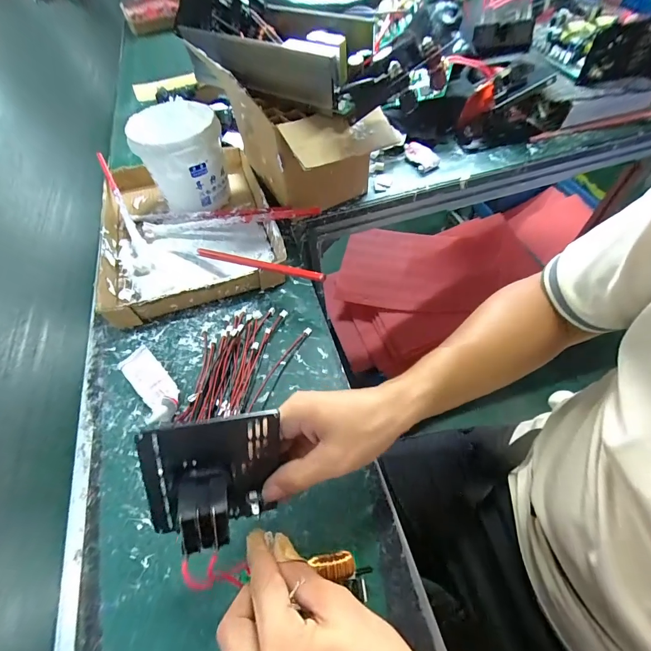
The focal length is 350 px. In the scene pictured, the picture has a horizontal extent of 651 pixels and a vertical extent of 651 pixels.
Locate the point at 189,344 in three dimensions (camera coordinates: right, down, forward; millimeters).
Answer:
(-164, 22, 417)

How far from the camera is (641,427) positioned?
0.254 m

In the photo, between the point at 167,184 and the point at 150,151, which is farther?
the point at 167,184

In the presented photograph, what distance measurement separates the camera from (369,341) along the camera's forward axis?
37.51 inches

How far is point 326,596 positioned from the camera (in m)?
0.210

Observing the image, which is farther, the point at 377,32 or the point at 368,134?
the point at 377,32

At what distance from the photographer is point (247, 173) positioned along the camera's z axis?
602mm

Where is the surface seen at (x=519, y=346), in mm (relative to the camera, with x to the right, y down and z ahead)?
(181, 20, 323)

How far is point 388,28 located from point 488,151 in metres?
0.321

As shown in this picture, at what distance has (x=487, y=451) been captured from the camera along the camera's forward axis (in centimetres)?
45.3

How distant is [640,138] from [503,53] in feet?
0.900

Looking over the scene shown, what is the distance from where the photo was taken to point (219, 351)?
39.8 centimetres

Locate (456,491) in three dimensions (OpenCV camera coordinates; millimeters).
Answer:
(166, 210, 439)

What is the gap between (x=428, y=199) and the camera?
0.571 meters

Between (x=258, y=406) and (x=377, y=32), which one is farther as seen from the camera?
(x=377, y=32)

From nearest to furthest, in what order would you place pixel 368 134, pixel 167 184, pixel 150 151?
pixel 368 134 < pixel 150 151 < pixel 167 184

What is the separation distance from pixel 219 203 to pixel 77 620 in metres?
0.520

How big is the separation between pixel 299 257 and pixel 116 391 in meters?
0.281

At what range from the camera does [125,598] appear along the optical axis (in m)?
0.282

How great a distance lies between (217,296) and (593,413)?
42.5cm

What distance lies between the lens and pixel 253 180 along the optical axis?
584 millimetres

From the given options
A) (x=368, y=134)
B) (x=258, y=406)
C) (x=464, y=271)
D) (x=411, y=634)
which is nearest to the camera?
(x=411, y=634)

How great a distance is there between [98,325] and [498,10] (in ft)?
2.494
